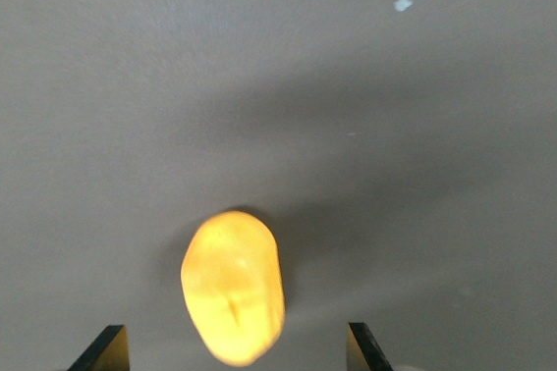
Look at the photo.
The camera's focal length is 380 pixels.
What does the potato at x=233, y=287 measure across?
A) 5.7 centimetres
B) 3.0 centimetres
A
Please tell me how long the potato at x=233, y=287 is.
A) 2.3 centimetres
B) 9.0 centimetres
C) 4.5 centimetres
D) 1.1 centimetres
B
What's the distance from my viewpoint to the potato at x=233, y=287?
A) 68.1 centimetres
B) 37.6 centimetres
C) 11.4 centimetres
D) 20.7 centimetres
D
